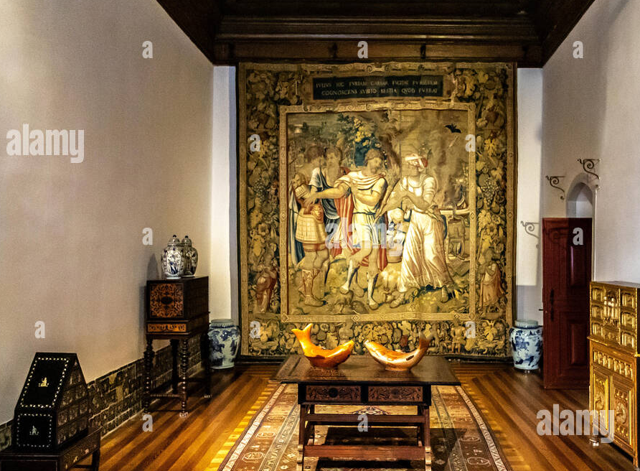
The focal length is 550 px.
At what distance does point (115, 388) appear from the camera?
576 cm

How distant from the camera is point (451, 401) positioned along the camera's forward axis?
6733 mm

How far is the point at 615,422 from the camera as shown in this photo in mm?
4724

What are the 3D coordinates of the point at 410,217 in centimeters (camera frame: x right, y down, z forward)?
(151, -30, 913)

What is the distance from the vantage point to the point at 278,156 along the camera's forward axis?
9.39 metres

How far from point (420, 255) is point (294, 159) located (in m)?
2.64

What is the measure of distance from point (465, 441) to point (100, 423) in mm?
3551

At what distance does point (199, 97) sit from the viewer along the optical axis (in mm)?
8869

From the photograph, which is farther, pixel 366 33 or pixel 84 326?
pixel 366 33

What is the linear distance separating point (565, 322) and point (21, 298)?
6299 mm

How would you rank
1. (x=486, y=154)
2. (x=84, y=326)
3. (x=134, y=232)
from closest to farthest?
(x=84, y=326)
(x=134, y=232)
(x=486, y=154)

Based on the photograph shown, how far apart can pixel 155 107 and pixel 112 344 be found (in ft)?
9.76

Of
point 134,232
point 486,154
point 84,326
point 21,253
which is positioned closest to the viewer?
point 21,253

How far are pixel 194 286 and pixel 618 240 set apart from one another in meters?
4.91

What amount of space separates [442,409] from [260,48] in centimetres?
652

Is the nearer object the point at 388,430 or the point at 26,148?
the point at 26,148

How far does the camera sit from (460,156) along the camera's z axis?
360 inches

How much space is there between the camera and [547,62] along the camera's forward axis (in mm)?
8922

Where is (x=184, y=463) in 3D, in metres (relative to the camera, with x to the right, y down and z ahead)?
(-1.18, 2.00, 4.84)

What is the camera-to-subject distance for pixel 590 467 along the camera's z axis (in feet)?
14.7

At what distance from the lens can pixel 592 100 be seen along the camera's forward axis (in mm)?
6726

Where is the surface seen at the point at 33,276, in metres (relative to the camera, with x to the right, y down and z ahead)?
(-2.20, 0.32, 4.45)
